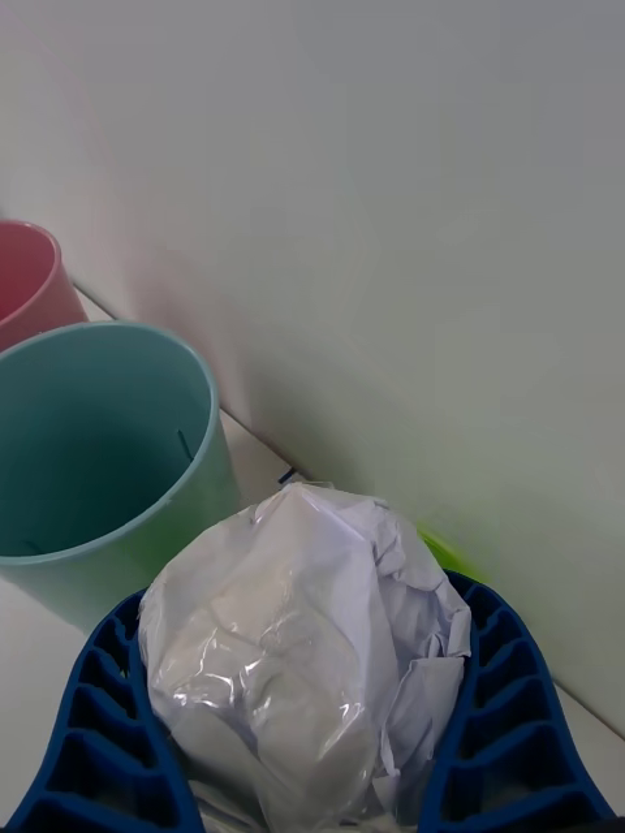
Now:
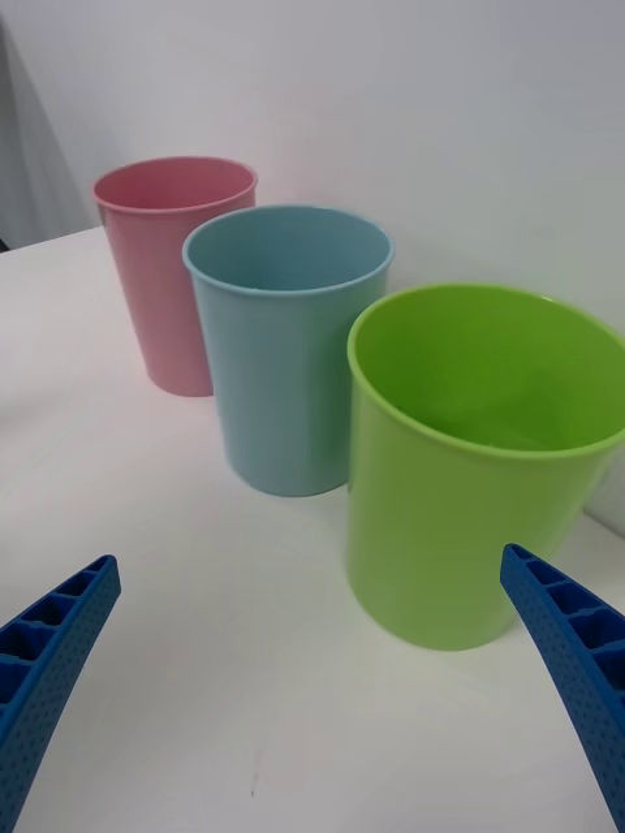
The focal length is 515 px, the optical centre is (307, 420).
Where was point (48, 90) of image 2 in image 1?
out of view
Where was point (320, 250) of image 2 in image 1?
[149, 374]
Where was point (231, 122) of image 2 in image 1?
[52, 146]
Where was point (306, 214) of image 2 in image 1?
[117, 335]
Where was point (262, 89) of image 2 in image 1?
[69, 111]
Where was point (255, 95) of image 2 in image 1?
[65, 118]
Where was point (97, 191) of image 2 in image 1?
out of view
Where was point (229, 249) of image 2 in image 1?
[19, 397]
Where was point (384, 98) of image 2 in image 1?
[206, 150]
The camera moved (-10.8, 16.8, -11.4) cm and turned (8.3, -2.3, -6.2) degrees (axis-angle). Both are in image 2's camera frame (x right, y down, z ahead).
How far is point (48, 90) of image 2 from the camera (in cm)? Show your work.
Same point in image 1: out of view, so can't triangulate
Depth by eye: about 113.1 cm
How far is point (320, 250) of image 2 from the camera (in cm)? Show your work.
Same point in image 1: (149, 374)
Lens distortion: small
Corrected for the turn = (149, 374) rotated by (-8.3, 2.3, 6.2) degrees = (174, 433)
Disparity in y = 433 - 250 = 183 px
Pixels from centre = 433 - 420 = 13 px
Depth = (focal length * move down - pixels from centre * move ahead) / disparity = (515 * 16.8 - 13 * (-11.4)) / 183 = (8652 - (-148.2)) / 183 = 8800.2 / 183 = 48.1 cm
